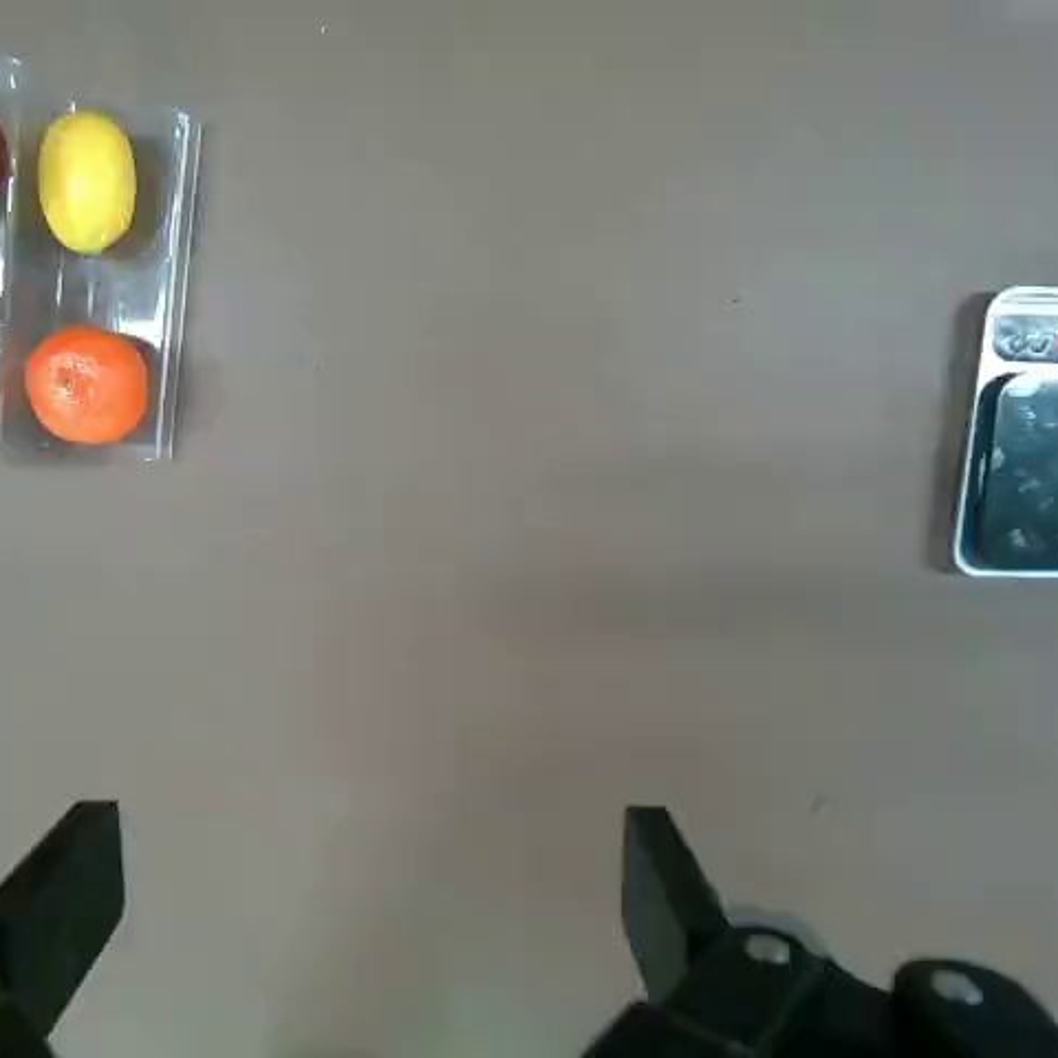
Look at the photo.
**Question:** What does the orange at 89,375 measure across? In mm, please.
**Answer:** 72

